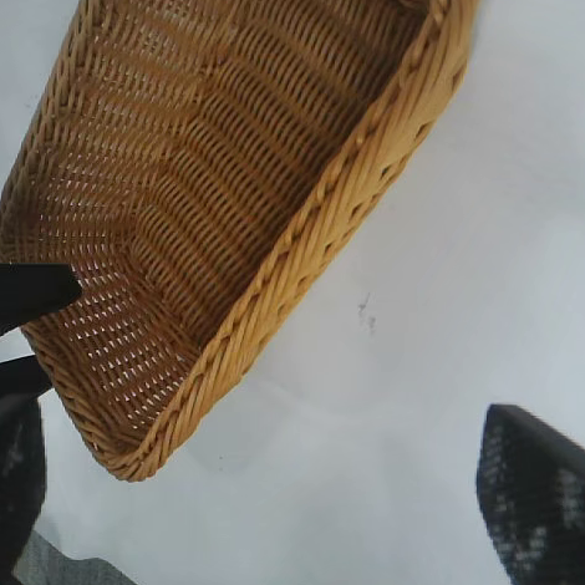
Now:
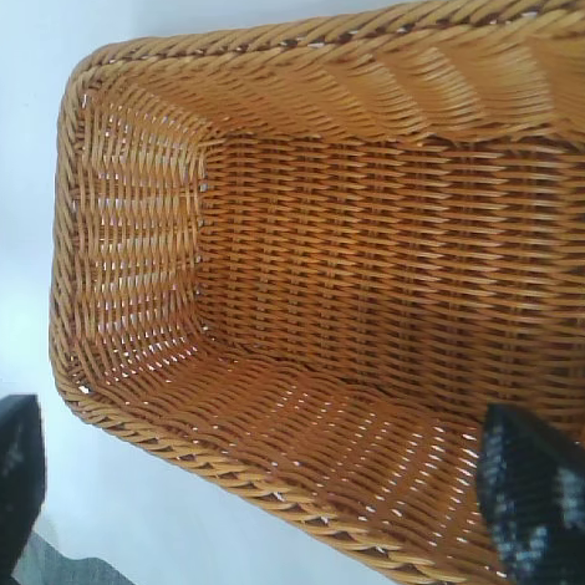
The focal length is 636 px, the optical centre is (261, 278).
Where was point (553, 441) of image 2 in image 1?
on the gripper
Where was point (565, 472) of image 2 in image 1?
on the gripper
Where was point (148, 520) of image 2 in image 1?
[150, 520]
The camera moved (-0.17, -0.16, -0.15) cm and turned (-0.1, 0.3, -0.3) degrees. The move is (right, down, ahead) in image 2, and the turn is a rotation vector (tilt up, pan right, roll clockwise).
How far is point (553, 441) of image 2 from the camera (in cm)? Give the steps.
In image 1: it moves with the camera, so can't triangulate
Estimated depth ≈ 10.3 cm
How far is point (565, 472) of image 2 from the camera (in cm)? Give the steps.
In image 1: it moves with the camera, so can't triangulate
Estimated depth ≈ 9.3 cm
